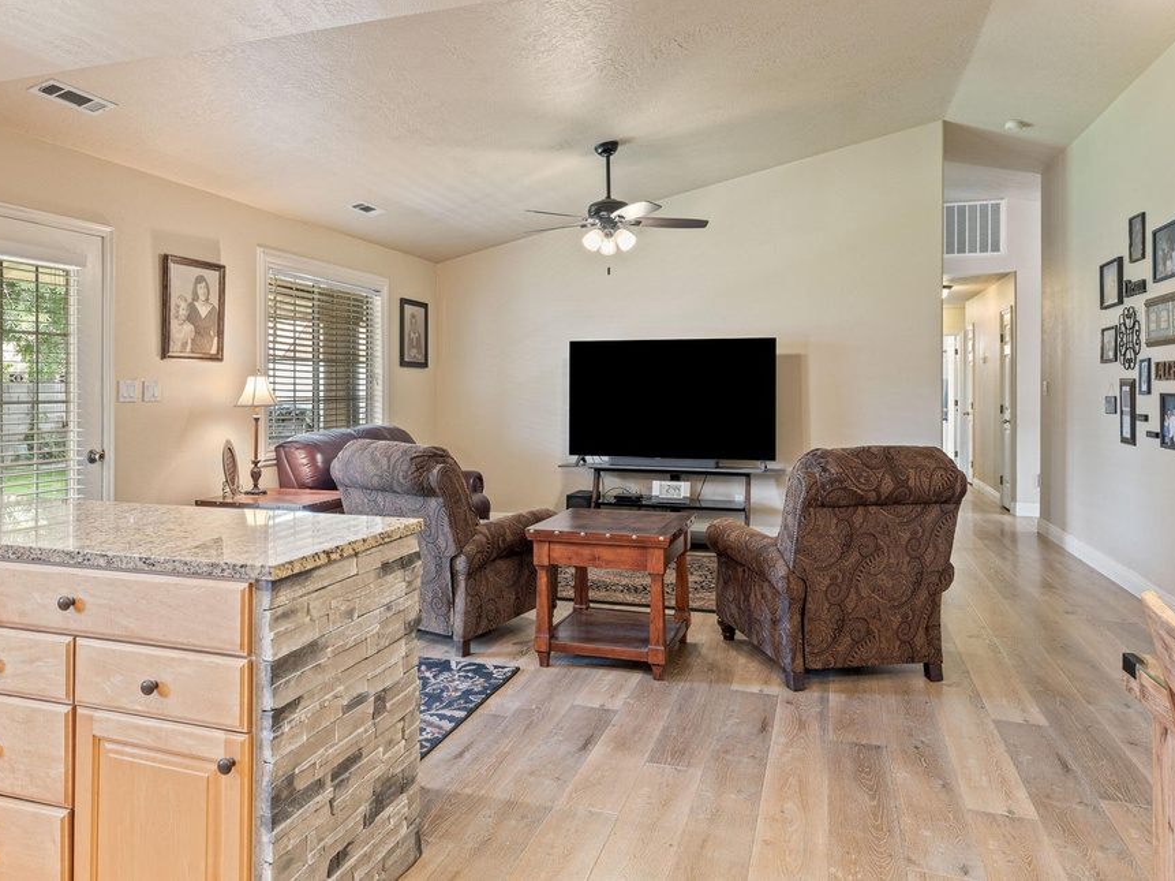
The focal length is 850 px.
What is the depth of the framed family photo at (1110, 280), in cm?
556.0
